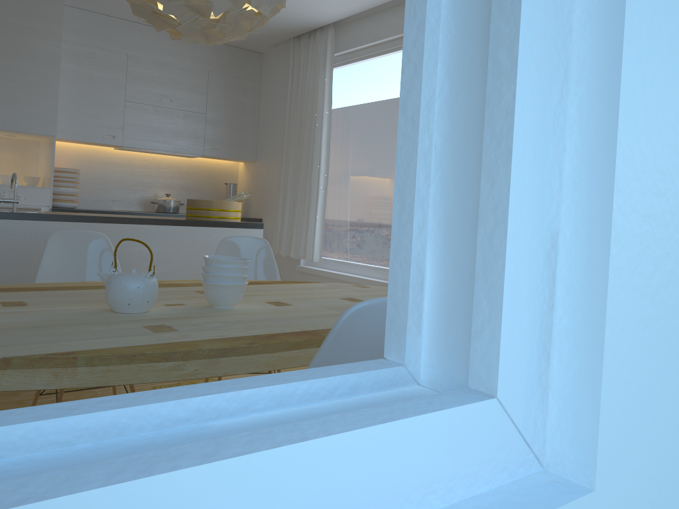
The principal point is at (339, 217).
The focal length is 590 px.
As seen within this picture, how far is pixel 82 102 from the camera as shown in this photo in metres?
5.17

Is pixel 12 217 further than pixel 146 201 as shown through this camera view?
No

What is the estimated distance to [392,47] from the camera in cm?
469

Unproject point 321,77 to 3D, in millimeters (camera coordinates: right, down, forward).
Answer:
(-157, -1256, 5252)

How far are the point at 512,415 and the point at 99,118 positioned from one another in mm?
5620

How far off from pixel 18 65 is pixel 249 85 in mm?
2204

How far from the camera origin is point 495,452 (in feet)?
0.59

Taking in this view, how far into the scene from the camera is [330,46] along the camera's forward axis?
519 centimetres

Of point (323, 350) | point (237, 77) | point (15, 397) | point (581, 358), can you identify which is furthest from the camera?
point (237, 77)

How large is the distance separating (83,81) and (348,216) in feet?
8.59

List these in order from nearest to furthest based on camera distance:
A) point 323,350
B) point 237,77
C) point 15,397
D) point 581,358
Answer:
point 581,358 < point 323,350 < point 15,397 < point 237,77

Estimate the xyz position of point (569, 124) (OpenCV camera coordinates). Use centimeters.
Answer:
(8, -3, 20)

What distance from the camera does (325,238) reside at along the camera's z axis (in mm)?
5362

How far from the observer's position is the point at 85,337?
1.35 metres

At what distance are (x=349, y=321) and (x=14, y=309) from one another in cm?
111

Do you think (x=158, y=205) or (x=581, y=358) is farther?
(x=158, y=205)

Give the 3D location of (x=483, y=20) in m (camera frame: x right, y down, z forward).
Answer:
(0.05, -0.07, 0.20)

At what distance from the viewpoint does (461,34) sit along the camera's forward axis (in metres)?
0.21

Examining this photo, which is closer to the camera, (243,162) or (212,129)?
(212,129)

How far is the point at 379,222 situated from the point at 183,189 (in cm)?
244

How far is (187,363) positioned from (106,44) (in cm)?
474

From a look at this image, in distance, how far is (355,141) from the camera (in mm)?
5081

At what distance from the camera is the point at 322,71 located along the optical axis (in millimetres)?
5255
